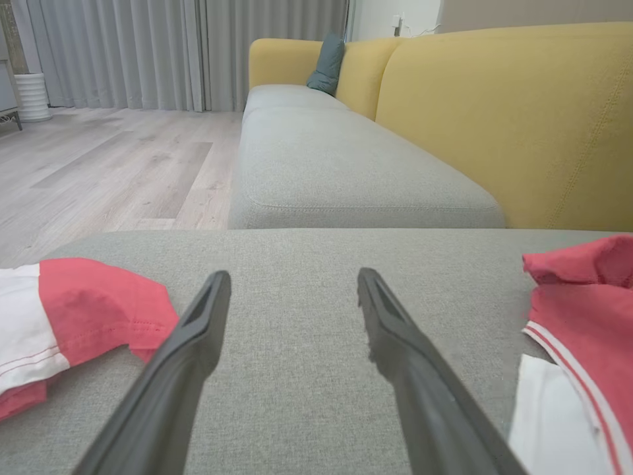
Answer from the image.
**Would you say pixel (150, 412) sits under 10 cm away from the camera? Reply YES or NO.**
YES

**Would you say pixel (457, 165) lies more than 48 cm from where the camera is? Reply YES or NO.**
YES

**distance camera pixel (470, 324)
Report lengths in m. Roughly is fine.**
About 0.28 m from the camera.

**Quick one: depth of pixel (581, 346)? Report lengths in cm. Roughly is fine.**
Its depth is about 24 cm.

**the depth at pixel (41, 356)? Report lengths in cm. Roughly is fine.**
About 18 cm.

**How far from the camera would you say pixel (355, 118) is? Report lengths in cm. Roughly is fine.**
I'd say 134 cm.

